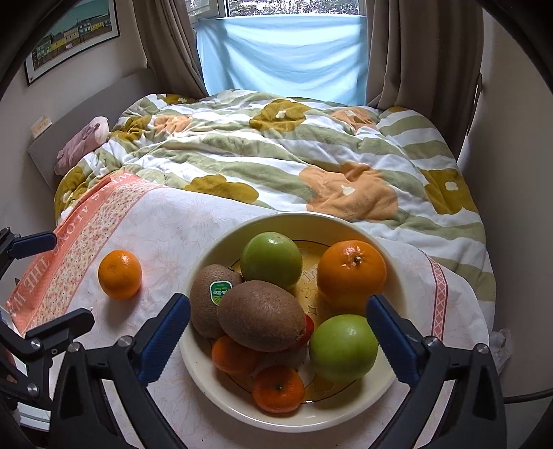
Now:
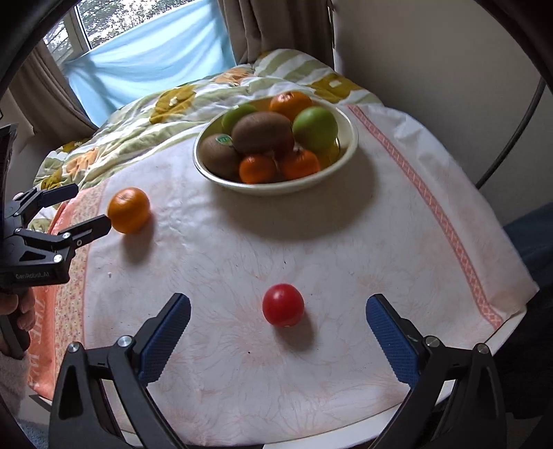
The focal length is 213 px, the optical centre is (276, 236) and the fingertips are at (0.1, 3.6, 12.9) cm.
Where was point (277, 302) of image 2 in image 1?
out of view
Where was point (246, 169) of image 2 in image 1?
[218, 355]
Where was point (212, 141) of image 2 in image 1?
[208, 281]
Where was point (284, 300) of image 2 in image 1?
out of view
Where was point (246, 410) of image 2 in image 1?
out of view
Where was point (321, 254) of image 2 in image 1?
out of view
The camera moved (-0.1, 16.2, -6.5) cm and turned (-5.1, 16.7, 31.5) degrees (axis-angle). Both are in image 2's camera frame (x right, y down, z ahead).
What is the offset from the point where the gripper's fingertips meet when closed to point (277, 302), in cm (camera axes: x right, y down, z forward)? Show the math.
In image 1: out of view, so can't triangulate
Depth ≈ 14.3 cm
Right of the camera ≈ 0.0 cm
Down from the camera ≈ 4.6 cm
From the fingertips = (right, down, depth) - fingertips = (0.0, 4.6, 14.3) - (0.1, 3.6, 12.9) = (-0.1, 1.0, 1.4) cm
Would the fingertips close on that exact spot? maybe
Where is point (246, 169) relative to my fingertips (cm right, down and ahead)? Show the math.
In image 1: (218, 355)
Lens distortion: too large to triangulate
Depth ≈ 19.4 cm
Right of the camera ≈ -2.9 cm
Down from the camera ≈ -6.3 cm
From the fingertips = (right, down, depth) - fingertips = (-2.9, -6.3, 19.4) - (0.1, 3.6, 12.9) = (-3.0, -9.9, 6.5) cm
Would the fingertips close on that exact spot? no
